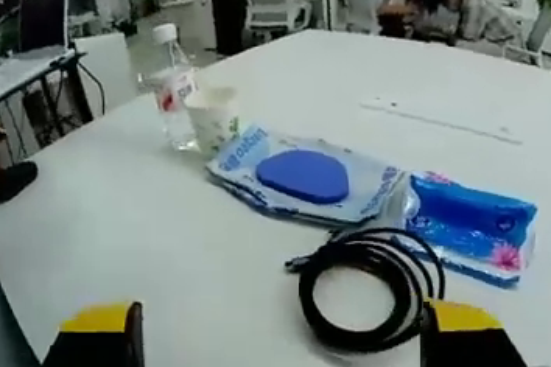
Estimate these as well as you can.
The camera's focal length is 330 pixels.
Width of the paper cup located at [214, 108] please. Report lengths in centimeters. roughly 6.0 cm
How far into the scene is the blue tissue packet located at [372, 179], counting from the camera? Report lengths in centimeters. roughly 35.4 cm
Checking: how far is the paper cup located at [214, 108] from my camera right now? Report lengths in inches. roughly 15.4 in
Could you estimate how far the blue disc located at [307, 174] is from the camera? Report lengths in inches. roughly 14.5 in
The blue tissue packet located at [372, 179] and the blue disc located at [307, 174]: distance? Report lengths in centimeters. roughly 7.3 cm
